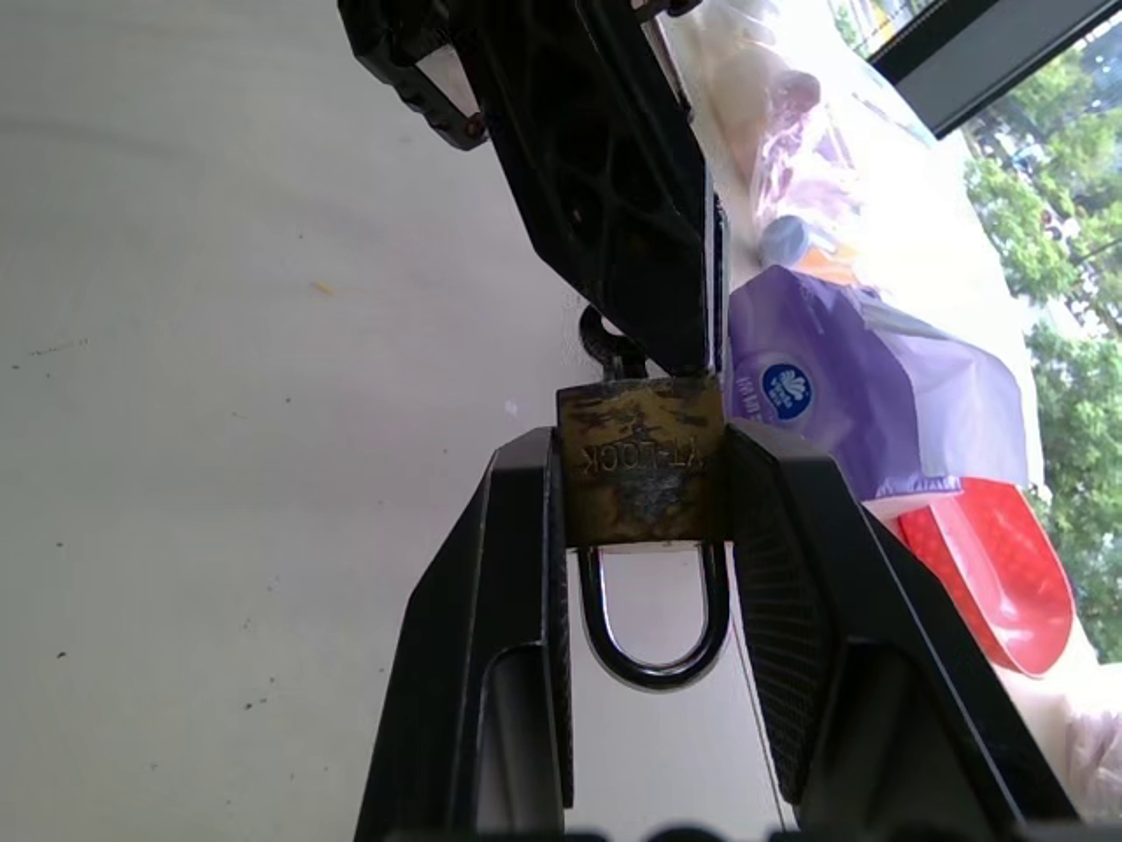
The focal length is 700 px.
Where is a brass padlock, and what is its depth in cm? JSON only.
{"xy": [640, 439], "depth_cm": 9.7}
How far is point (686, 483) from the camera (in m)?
0.095
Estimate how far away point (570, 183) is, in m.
0.108
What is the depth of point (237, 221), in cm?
22.8
